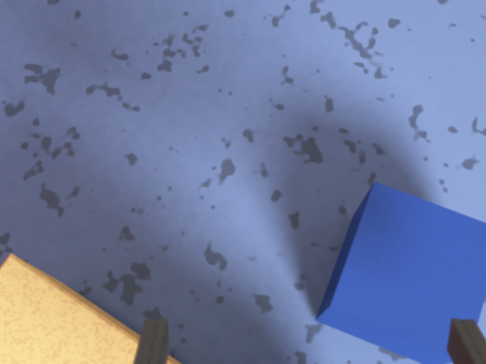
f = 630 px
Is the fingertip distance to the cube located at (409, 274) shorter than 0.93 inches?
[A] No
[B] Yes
A
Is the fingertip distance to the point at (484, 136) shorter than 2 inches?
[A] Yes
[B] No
B
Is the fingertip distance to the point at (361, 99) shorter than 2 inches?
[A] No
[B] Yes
A
